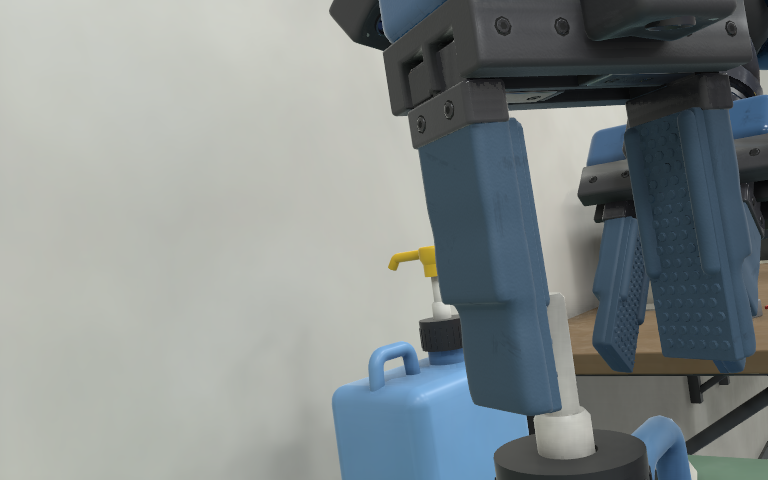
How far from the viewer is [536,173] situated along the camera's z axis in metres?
1.35

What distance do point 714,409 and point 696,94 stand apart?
2.27 m

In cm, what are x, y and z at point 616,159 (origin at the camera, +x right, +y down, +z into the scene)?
(12.4, -4.3, 38.3)

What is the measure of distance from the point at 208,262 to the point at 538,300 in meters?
0.57

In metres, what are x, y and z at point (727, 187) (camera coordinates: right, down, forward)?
(0.101, -0.015, 0.211)

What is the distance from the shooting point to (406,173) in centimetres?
100.4

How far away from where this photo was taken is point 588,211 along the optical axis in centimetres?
154.8

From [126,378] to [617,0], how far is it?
1.836 feet

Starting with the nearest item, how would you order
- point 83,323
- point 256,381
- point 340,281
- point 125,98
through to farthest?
point 83,323, point 125,98, point 256,381, point 340,281

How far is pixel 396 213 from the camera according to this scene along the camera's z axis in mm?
973

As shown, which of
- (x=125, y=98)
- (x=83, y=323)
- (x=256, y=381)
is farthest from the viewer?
(x=256, y=381)

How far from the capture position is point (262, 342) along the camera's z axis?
0.75 m

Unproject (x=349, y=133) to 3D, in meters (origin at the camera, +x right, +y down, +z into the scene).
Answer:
(-0.044, -0.135, 0.911)

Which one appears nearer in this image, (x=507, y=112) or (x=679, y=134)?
(x=507, y=112)

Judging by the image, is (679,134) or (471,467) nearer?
(679,134)

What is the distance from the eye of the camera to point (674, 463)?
309 millimetres

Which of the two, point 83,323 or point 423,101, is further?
point 83,323

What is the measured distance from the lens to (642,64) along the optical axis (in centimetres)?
19.0

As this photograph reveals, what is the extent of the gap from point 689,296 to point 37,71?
0.55m

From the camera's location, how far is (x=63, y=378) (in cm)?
57.6

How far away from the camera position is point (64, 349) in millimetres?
580

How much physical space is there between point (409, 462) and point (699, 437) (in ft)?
2.07

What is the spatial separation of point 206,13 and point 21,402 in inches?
16.46
